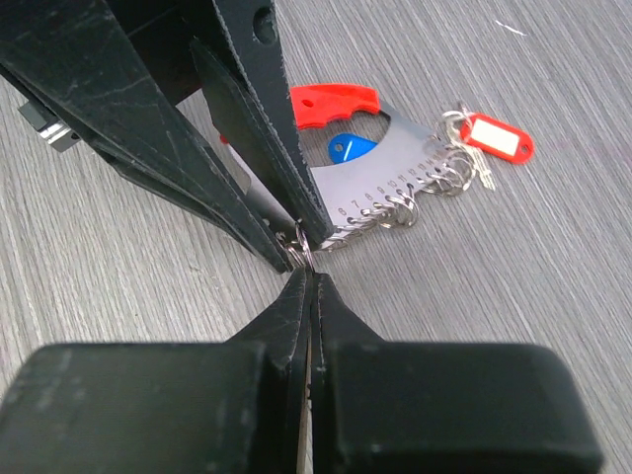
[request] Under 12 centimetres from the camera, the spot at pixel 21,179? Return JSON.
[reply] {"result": false}
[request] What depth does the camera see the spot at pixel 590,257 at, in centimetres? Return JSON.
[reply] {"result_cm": 23.6}
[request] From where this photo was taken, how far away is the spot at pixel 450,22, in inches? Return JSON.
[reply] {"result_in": 10.6}
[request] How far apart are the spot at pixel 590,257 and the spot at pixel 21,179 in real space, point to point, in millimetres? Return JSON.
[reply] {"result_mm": 341}
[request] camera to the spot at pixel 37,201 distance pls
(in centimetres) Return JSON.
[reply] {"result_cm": 21.6}
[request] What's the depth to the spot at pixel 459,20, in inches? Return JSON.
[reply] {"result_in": 10.6}
